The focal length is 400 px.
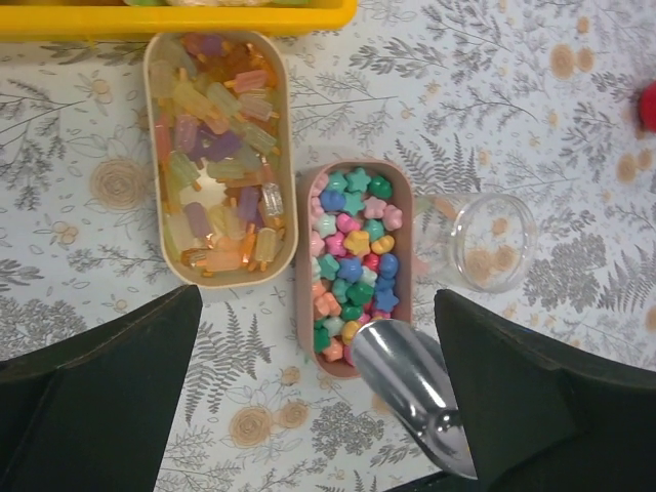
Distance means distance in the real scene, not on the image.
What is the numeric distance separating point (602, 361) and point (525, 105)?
1.470 feet

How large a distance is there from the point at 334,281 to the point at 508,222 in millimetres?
162

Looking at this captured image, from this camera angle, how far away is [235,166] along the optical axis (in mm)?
322

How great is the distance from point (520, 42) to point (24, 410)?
20.77 inches

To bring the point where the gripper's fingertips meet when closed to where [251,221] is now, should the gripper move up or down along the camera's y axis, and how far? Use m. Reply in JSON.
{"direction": "up", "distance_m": 0.041}

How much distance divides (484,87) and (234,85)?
277mm

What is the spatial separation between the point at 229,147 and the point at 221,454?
0.882ft

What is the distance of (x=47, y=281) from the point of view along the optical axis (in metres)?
0.293

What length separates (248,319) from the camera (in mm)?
355

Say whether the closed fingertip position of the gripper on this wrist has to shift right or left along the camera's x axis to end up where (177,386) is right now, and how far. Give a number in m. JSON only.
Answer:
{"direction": "left", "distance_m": 0.045}

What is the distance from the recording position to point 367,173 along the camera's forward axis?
1.202ft

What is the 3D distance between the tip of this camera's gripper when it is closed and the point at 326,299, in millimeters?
209

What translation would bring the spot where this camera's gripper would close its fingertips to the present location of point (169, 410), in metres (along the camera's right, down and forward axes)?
(-0.045, 0.032, -0.026)

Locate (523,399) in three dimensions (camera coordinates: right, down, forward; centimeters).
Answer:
(4.4, 3.2, 8.5)

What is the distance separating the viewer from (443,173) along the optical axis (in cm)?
41.8

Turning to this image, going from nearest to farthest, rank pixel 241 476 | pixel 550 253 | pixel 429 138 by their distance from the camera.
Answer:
pixel 241 476
pixel 429 138
pixel 550 253

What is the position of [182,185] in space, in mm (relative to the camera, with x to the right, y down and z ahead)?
(-106, -50, 311)

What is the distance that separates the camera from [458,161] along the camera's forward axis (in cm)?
42.4

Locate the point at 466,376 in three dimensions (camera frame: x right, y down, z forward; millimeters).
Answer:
(43, 37, 118)

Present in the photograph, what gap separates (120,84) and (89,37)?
34 mm

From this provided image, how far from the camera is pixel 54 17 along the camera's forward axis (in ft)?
0.754

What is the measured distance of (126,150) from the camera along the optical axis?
30.4 cm

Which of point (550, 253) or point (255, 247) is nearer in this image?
point (255, 247)

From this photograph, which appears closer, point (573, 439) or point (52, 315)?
point (573, 439)

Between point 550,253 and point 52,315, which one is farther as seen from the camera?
point 550,253

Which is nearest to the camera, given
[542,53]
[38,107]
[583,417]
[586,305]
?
[583,417]

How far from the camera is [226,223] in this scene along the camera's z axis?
12.86 inches
